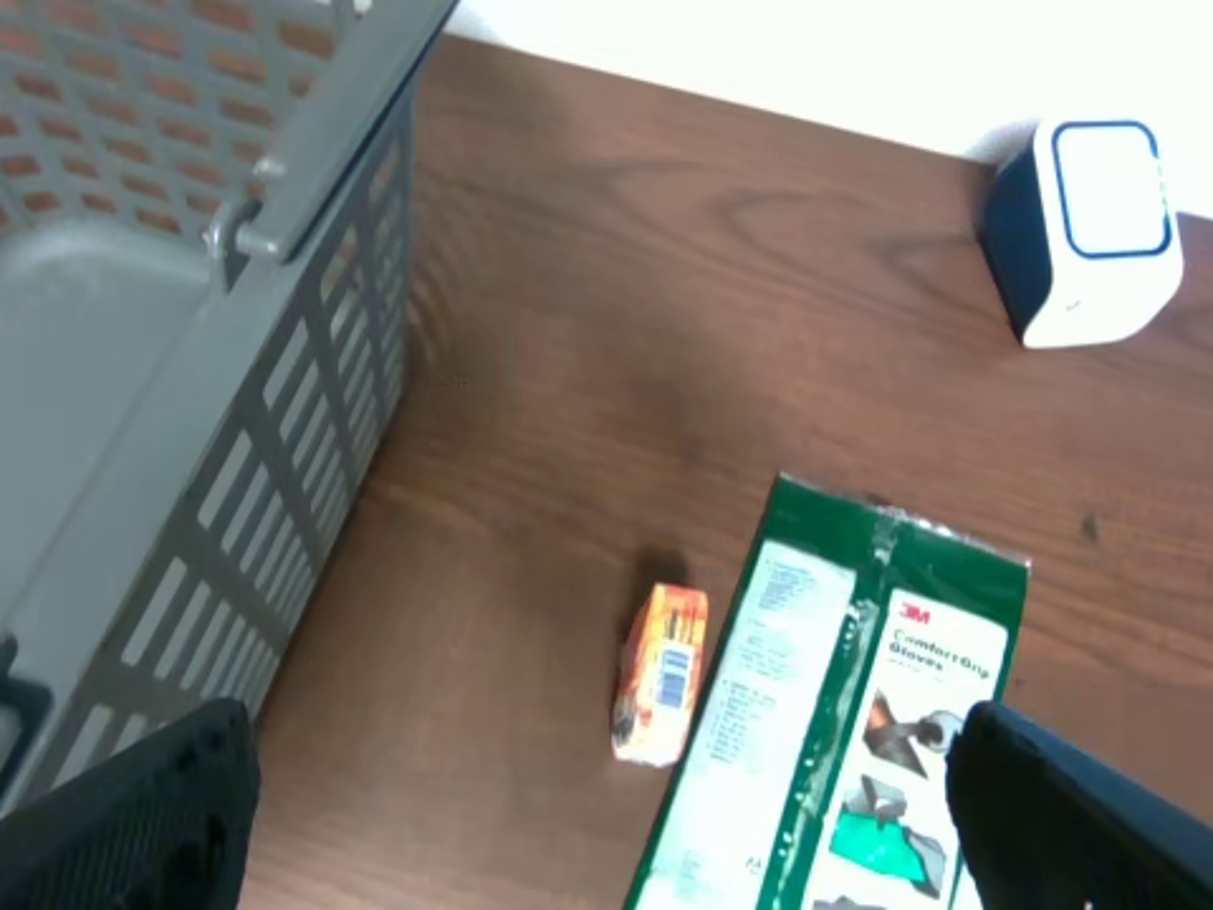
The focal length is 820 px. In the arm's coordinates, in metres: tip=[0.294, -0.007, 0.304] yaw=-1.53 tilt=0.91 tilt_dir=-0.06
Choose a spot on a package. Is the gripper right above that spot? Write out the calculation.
Package: pixel (660, 661)
Spot straight below the gripper: (496, 817)
Error right in the picture ≈ 0.067 m
Error up in the picture ≈ 0.063 m
Picture right, in the arm's axes = (cos(yaw), sin(yaw)) = (cos(-1.53), sin(-1.53)) = (0.041, -0.999)
Picture up, in the arm's axes = (-sin(yaw), cos(yaw)) = (0.999, 0.041)
Move = error right × picture right + error up × picture up = 0.067 × (0.041, -0.999) + 0.063 × (0.999, 0.041) = (0.066, -0.064) m
New position = tip + move = (0.294, -0.007) + (0.066, -0.064) = (0.360, -0.071) m
Distance to move = √(0.066² + (-0.064)²) = 0.092 m
Lined up (within 0.02 m)? 0.092 ≥ 0.02, so no
